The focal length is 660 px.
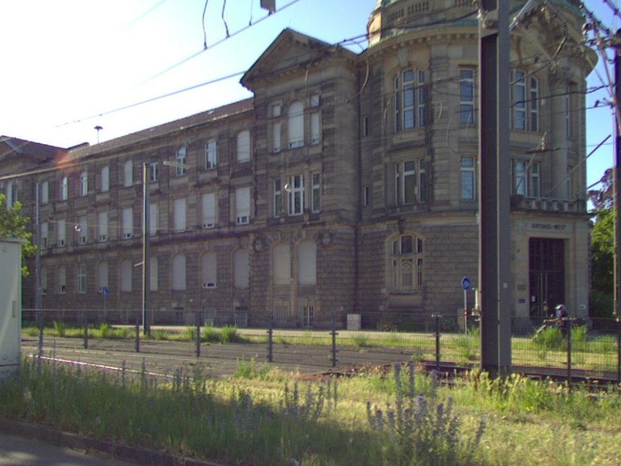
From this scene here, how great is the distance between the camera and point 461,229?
39.5 meters

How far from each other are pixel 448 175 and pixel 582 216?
8154 mm

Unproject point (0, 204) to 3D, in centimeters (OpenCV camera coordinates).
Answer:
(-2820, -264, 5844)

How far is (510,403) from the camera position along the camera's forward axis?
29.3 feet

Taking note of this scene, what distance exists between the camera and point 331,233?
4228 centimetres

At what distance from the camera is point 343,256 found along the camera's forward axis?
42.2m

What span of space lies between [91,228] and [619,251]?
173 ft

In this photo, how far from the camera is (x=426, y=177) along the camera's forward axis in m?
47.3

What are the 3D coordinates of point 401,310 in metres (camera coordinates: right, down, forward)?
(5.36, 4.55, 40.28)

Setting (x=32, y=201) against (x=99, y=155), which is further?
(x=32, y=201)

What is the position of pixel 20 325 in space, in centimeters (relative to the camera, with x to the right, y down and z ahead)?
(-399, 123, 875)

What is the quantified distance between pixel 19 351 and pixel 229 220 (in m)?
41.1

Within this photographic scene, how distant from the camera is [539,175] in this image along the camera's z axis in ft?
141

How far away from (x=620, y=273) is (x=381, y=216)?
26.8 meters

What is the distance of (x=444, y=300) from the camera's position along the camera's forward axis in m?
39.2

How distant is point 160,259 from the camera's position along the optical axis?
5419 centimetres

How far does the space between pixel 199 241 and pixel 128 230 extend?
10003 millimetres

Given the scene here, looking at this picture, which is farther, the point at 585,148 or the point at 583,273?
the point at 585,148

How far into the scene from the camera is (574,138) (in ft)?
147

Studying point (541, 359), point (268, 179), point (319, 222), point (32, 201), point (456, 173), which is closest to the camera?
point (541, 359)

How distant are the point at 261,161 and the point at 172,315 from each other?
15017mm

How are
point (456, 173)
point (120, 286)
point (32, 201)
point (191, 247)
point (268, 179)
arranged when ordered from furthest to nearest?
1. point (32, 201)
2. point (120, 286)
3. point (191, 247)
4. point (268, 179)
5. point (456, 173)

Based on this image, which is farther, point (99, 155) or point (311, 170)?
point (99, 155)
